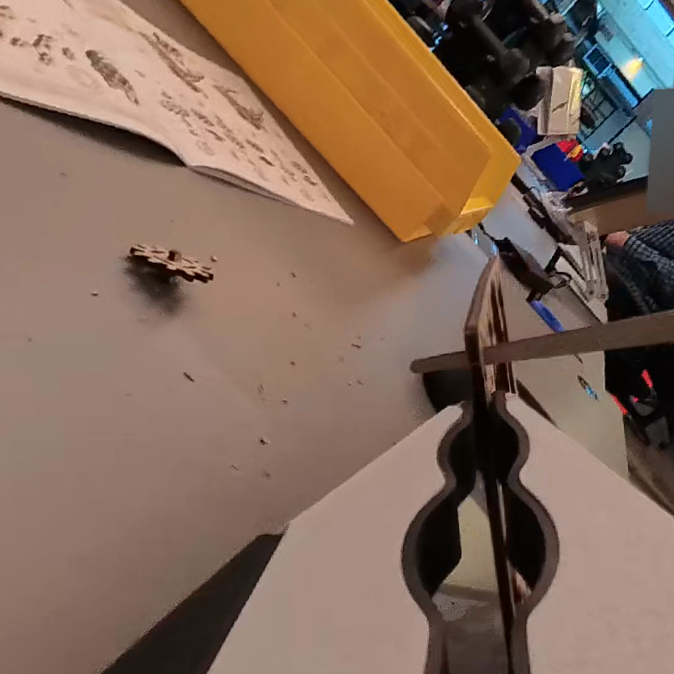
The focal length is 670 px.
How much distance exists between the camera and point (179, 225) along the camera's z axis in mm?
337

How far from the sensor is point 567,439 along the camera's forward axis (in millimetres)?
108

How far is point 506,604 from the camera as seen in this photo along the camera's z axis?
0.469ft

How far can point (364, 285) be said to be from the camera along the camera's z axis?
0.445m

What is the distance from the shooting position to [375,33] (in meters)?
0.537

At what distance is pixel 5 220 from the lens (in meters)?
0.258

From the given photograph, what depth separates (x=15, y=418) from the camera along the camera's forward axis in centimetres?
19.7

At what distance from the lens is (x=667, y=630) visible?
0.067 m
